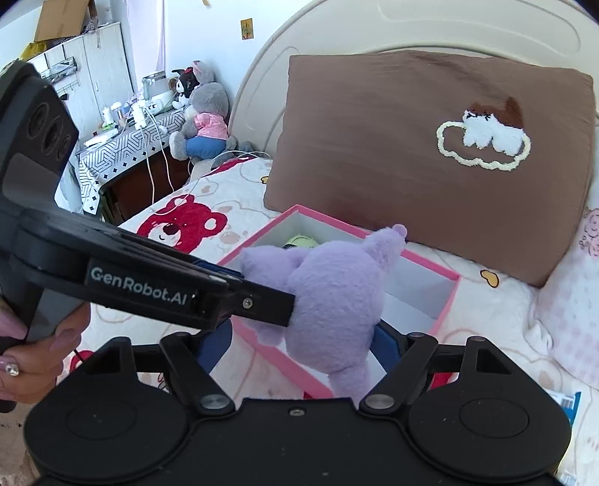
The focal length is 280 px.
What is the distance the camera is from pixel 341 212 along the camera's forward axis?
0.51 meters

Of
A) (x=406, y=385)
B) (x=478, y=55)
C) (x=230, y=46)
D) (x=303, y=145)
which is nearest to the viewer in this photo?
(x=406, y=385)

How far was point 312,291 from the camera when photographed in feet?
0.40

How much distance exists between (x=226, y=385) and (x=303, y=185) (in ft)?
1.28

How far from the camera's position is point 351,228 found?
15.37 inches

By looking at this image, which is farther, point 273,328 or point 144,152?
point 144,152

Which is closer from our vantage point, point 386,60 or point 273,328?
point 273,328

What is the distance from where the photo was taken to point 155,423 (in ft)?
0.15

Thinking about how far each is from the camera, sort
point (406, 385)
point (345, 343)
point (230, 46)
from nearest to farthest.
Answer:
1. point (406, 385)
2. point (345, 343)
3. point (230, 46)

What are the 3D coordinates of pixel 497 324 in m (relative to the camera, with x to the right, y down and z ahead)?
(0.303, 0.101, 0.332)

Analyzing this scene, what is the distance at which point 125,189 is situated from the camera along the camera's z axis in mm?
1018

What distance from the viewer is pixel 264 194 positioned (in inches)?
24.72

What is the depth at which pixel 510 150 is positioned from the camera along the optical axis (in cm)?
28.0

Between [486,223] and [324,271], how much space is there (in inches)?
14.59

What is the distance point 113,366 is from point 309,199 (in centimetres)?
50.1

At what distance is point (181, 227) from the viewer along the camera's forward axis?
615 mm

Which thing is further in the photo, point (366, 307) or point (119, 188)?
point (119, 188)

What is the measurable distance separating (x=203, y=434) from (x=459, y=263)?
48.0 centimetres

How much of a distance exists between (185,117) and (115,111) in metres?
0.67

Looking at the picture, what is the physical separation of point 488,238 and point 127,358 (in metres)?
0.47

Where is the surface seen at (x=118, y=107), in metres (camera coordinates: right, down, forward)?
(-1.037, -0.873, 1.205)

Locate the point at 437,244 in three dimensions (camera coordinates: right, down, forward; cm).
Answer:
(24.5, -2.2, 44.2)

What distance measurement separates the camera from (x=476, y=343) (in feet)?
0.25
